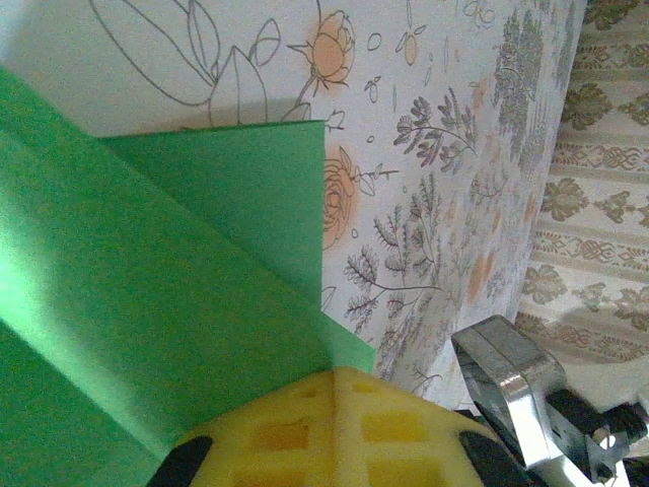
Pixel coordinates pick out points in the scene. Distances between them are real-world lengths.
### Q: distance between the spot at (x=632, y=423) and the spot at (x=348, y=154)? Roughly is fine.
12 centimetres

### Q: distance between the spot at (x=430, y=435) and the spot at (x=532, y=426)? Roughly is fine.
9 centimetres

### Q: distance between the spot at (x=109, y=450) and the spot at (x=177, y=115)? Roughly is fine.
6 centimetres

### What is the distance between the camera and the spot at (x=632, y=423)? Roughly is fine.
12 centimetres

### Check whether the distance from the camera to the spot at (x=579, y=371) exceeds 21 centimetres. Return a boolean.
false

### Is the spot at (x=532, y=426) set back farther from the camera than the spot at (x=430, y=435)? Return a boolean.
true

